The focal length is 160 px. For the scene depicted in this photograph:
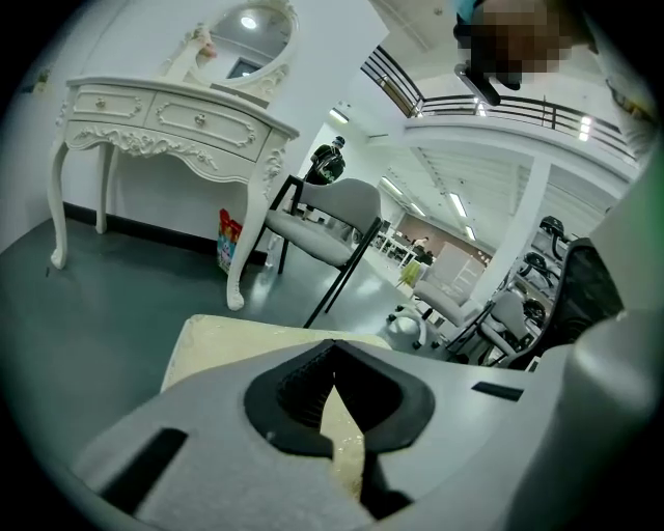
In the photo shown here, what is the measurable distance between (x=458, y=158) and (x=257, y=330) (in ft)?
13.101

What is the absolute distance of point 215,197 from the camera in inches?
28.37

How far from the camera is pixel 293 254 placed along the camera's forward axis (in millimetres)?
1503

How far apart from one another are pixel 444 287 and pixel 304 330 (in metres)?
1.529

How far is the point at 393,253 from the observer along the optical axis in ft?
17.963

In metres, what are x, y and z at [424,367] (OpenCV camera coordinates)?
(0.049, 0.055, 0.064)

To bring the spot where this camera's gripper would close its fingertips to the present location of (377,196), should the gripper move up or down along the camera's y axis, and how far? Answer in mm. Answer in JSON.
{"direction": "up", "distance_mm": 412}

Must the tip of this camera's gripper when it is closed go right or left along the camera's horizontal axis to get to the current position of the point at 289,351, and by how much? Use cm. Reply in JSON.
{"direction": "left", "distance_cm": 3.3}

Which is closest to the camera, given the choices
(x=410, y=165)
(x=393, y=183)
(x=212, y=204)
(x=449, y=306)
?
(x=212, y=204)

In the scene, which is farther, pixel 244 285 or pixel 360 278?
pixel 360 278

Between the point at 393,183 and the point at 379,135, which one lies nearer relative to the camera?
the point at 379,135

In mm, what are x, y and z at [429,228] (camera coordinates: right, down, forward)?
(3790, -1256, 5380)

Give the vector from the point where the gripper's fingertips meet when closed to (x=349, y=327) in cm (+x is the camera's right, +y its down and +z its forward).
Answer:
(11.1, 36.5, 83.2)

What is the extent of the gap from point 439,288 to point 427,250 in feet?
16.572

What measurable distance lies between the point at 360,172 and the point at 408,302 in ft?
11.844

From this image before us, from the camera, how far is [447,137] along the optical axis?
68.09 inches

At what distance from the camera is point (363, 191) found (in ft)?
2.751

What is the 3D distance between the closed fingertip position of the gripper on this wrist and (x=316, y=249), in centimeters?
42.6

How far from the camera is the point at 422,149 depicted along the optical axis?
282.4cm

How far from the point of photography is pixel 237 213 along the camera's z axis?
0.816 meters

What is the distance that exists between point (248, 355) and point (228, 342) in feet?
0.085

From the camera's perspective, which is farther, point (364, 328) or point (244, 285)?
point (364, 328)

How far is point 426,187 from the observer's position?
13.816 feet

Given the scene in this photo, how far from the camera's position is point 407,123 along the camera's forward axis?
7.646 feet

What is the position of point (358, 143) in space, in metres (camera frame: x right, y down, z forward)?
(0.735, -3.083, 3.500)

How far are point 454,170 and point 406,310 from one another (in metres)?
3.546

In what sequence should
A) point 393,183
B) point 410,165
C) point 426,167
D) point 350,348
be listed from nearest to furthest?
point 350,348
point 426,167
point 410,165
point 393,183
